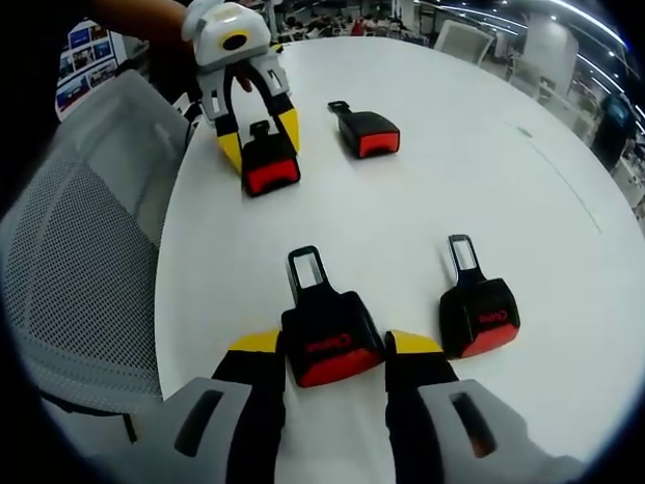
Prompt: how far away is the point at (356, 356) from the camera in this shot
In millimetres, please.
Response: 98 millimeters

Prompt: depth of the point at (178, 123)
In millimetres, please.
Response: 285 millimeters

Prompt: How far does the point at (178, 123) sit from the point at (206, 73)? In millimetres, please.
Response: 189 millimeters

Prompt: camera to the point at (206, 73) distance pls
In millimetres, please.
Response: 155 millimeters

